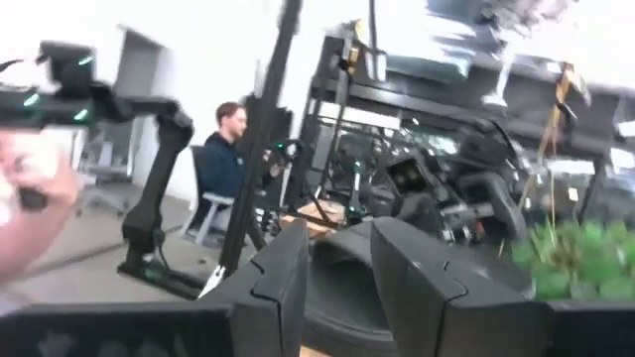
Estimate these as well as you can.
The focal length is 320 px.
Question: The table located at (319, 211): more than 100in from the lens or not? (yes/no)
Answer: No

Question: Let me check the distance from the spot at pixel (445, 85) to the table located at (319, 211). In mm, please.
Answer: 3202mm

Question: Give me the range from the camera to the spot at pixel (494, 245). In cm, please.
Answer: 29.6cm

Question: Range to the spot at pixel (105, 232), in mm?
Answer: 3083mm

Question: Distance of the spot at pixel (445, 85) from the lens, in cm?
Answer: 433.4cm

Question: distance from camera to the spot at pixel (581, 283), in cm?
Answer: 40.0cm

